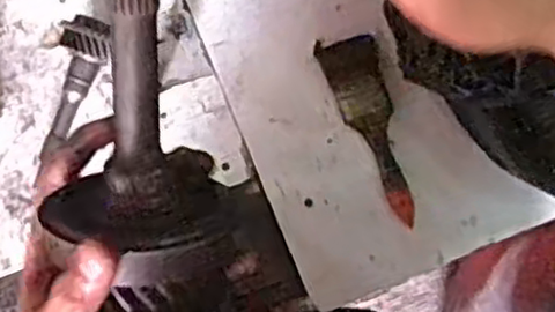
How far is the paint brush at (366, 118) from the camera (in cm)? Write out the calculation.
Opposite edges: (332, 43), (414, 226)
True size across the line of sight ≈ 19.0 cm
Apparent size = √((414 - 332)² + (226 - 43)²) = 201 px
Focal length ≈ 800 px
Distance = focal length · true size / apparent size = 800 · 19.0 / 201 = 75.6 cm
